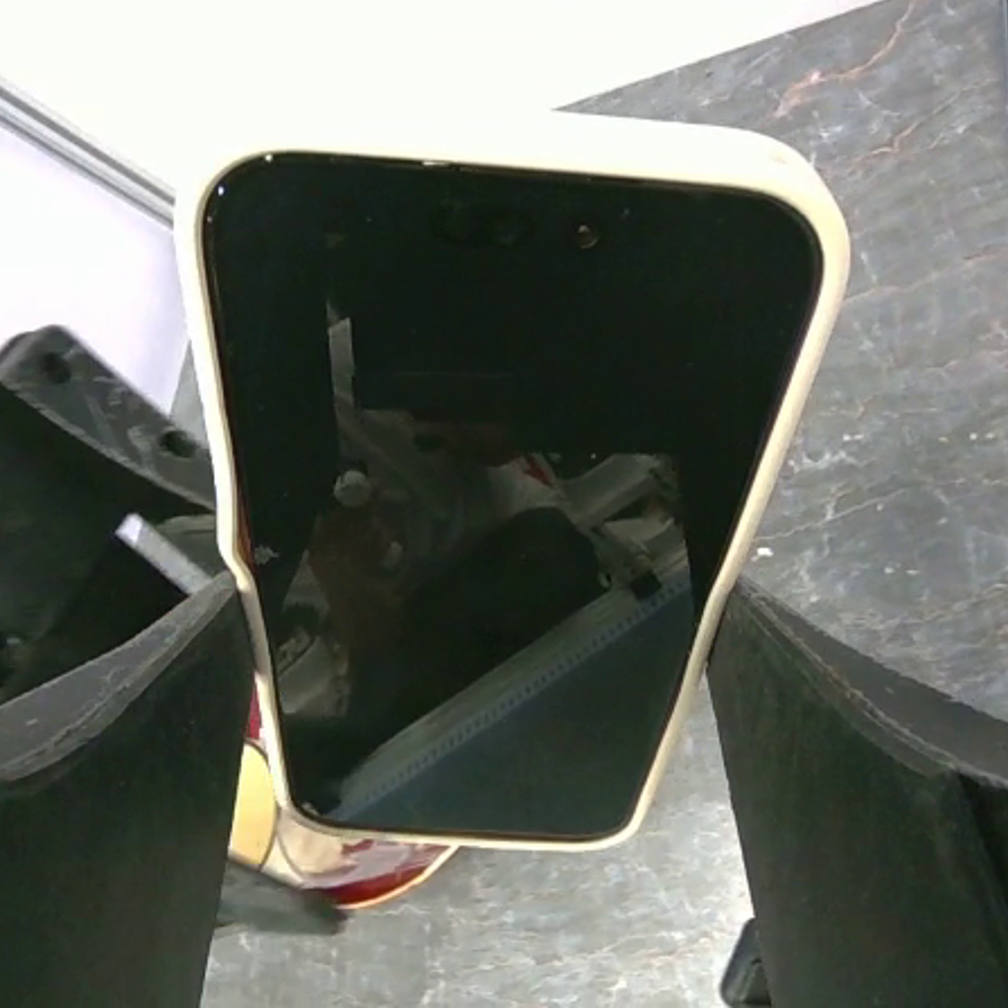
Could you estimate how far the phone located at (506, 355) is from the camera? 12.0cm.
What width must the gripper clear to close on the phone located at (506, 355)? 8.0cm.
